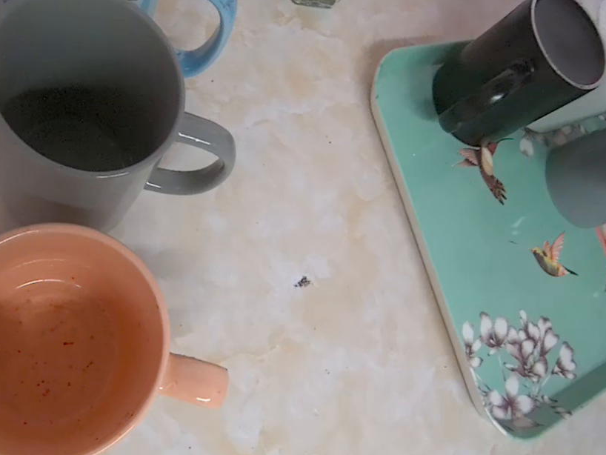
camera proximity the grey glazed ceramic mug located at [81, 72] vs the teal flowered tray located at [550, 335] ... the grey glazed ceramic mug
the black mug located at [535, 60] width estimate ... 0.074 metres
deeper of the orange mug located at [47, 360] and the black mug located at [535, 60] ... the black mug
